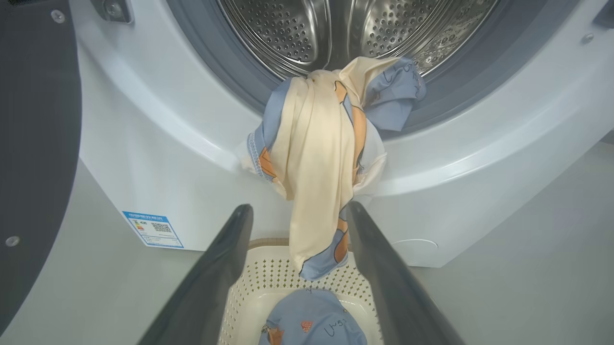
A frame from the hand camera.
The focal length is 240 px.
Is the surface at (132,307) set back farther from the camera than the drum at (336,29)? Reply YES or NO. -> NO
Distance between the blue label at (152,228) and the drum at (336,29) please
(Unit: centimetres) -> The actual distance between the blue label at (152,228) and the drum at (336,29) is close to 50.3 cm.
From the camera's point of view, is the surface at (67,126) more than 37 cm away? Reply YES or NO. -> NO
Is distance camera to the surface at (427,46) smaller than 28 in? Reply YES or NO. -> YES
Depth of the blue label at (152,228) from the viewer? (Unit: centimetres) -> The blue label at (152,228) sits 35.8 cm from the camera.
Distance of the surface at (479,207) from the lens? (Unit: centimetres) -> The estimated depth of the surface at (479,207) from the camera is 31.0 cm.
